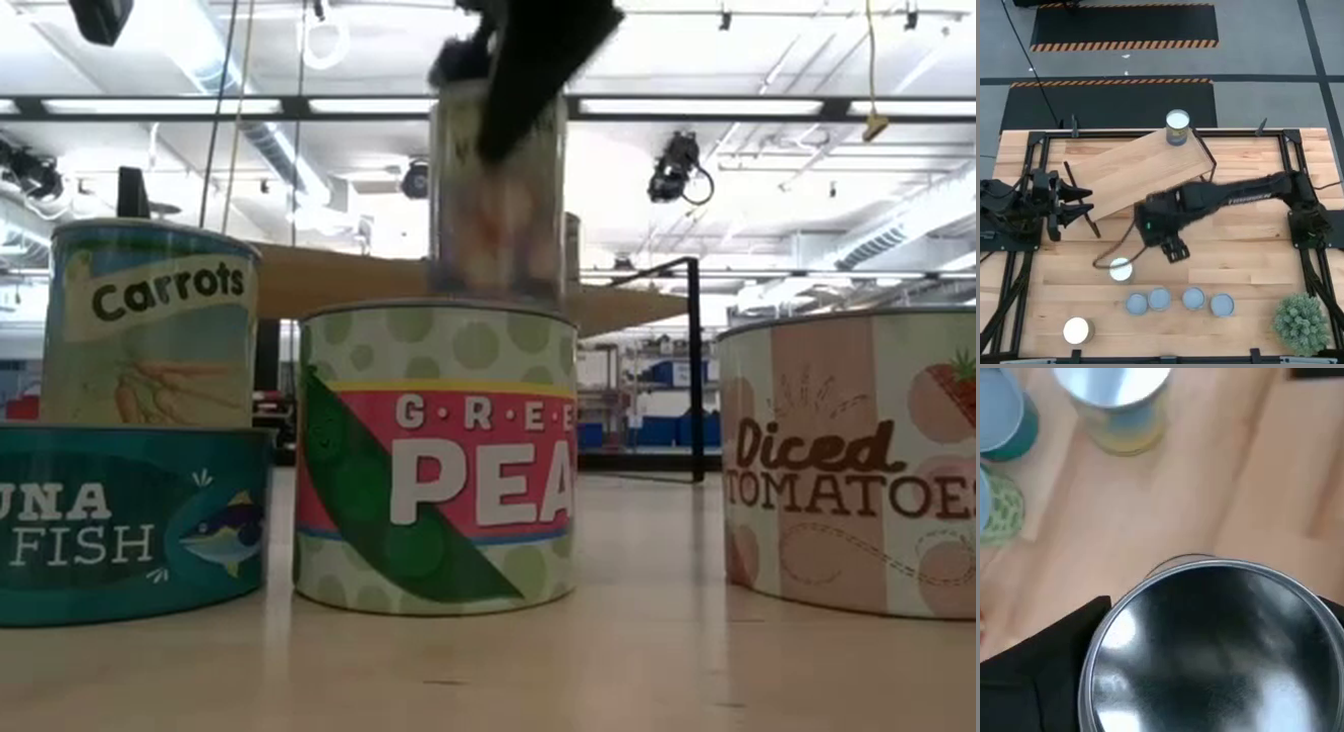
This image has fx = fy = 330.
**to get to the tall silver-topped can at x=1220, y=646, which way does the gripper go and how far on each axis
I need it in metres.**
Right by 0.001 meters, down by 0.000 meters and back by 0.020 meters

